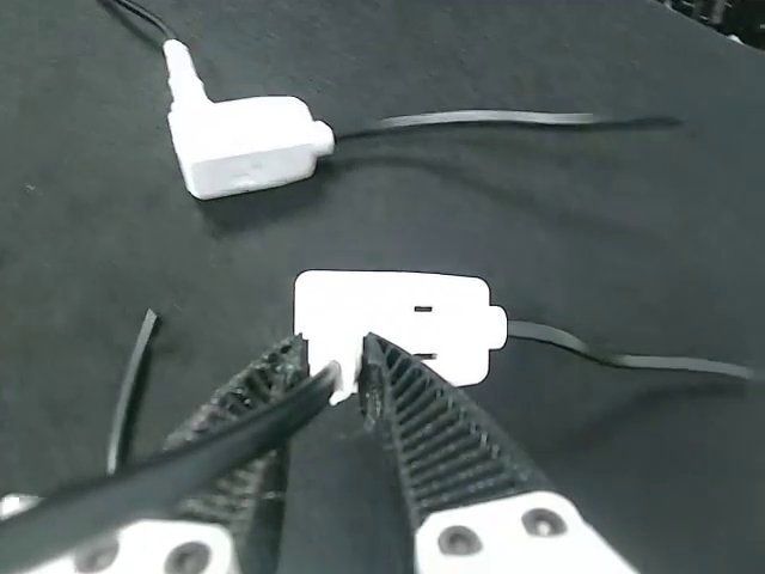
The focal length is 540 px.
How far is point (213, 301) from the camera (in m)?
0.20
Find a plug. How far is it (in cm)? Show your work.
Pixel: (251, 144)
Edges: (168, 123), (299, 100)
Size in the image = √((299 - 168)² + (123 - 100)²) = 133 px
Real size ≈ 4.9 cm
Distance from the camera = focal length × real size / size in the image = 540 × 4.9 / 133 = 19.9 cm
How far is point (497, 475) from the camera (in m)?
0.09
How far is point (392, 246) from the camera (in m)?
0.22
